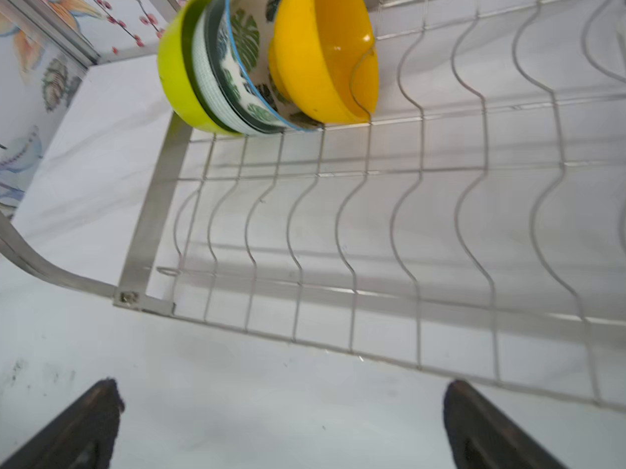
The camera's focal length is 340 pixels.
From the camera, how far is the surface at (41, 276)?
approximately 20.8 centimeters
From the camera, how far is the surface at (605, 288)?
approximately 21.9 centimeters
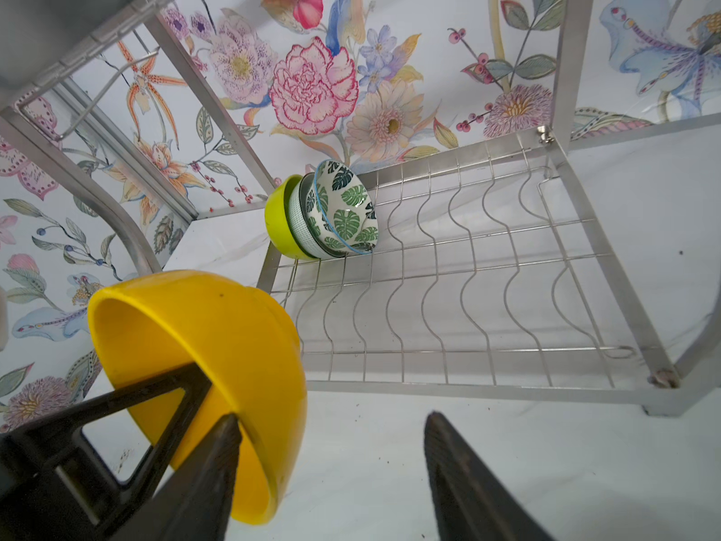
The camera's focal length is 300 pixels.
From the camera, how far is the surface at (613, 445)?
approximately 25.8 centimeters
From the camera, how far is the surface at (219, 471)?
approximately 7.6 centimeters
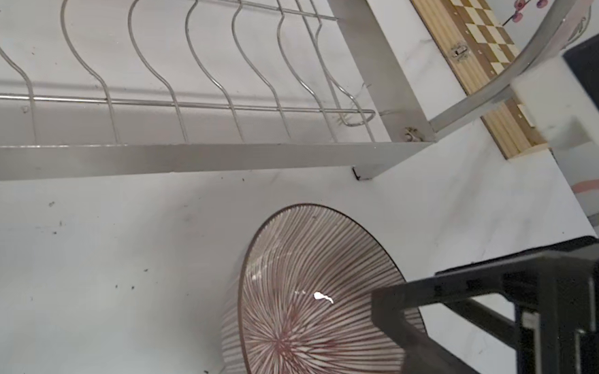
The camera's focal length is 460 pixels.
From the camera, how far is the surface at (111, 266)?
approximately 22.5 centimeters
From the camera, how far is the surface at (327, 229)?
approximately 25.9 centimeters
